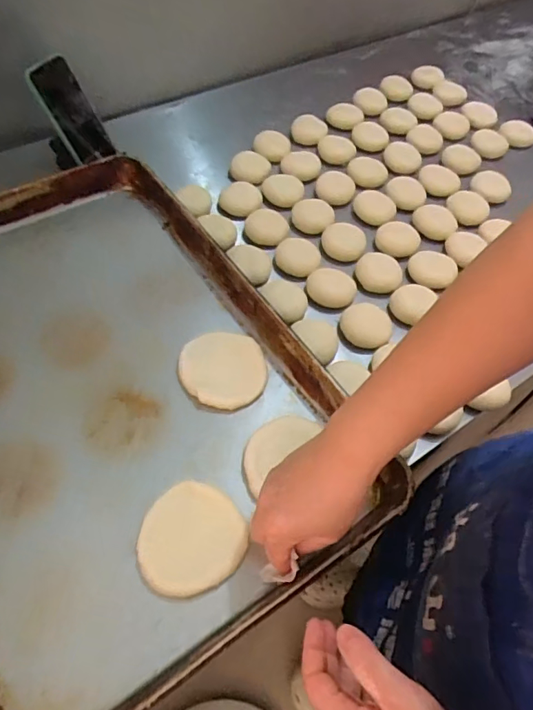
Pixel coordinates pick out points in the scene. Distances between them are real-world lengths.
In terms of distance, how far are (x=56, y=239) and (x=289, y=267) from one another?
12.69 inches

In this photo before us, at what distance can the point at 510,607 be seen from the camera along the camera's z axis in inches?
12.34

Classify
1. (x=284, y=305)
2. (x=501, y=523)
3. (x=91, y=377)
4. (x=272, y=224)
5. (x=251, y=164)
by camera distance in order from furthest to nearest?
(x=251, y=164) > (x=272, y=224) > (x=284, y=305) > (x=91, y=377) > (x=501, y=523)

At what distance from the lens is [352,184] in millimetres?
804

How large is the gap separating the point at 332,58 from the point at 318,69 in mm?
35

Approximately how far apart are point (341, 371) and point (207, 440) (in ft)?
0.602

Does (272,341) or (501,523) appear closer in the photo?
(501,523)

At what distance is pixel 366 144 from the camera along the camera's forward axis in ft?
2.883

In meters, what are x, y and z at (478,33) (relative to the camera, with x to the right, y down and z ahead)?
(0.505, -0.765, 1.159)

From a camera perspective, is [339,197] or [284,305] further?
[339,197]

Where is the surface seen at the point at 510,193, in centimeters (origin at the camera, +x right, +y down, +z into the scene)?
(40.9, -27.0, 81.6)

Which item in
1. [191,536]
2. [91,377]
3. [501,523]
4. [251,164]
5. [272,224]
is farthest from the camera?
[251,164]

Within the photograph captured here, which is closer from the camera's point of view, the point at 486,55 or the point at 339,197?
the point at 339,197

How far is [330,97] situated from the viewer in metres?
1.083

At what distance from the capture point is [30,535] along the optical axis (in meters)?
0.459

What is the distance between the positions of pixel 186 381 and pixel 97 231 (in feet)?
0.935

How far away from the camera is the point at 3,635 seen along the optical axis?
406 mm

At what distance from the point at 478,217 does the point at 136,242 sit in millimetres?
535

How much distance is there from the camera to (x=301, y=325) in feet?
2.043

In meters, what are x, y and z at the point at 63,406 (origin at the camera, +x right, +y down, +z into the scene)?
(-0.223, 0.056, 0.535)

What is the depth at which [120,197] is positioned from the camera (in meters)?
0.722

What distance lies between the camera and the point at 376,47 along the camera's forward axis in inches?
42.38

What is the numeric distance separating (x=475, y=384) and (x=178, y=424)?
12.29 inches
